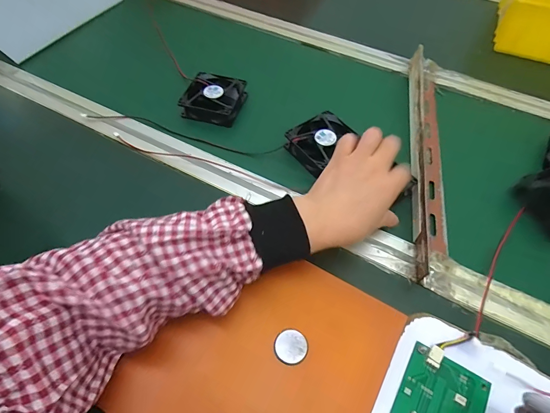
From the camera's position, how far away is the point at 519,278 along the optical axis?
385 mm

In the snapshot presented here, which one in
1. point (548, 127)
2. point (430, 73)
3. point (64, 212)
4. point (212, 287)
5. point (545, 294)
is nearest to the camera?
point (212, 287)

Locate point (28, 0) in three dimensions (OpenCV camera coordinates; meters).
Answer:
(-0.544, -0.455, 0.736)

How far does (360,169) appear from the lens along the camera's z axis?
1.041 ft

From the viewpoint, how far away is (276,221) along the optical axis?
0.321m

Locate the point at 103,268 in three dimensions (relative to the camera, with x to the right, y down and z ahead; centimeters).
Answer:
(-12.2, 4.4, 23.6)

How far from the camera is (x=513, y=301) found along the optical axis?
1.119 feet

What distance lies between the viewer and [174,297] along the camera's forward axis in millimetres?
252

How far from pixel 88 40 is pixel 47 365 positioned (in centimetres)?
66.5

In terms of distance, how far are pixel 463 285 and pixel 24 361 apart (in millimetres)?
378

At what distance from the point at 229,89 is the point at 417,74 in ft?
0.925

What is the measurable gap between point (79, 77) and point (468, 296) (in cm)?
77.0

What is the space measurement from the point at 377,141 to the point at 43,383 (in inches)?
12.83

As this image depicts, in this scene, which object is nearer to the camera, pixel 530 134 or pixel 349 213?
pixel 349 213

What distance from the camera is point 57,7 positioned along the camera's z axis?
82.0 cm

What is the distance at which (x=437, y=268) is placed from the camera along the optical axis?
0.350 m

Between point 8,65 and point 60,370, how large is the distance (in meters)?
0.539

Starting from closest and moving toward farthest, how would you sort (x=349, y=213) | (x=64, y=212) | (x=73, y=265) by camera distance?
(x=73, y=265), (x=349, y=213), (x=64, y=212)

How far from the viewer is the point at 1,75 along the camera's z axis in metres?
0.538

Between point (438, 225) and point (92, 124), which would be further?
point (92, 124)

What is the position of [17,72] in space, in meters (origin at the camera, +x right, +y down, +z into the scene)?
(-0.419, -0.218, 0.543)

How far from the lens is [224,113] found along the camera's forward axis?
46.2cm

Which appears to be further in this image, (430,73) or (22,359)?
(430,73)
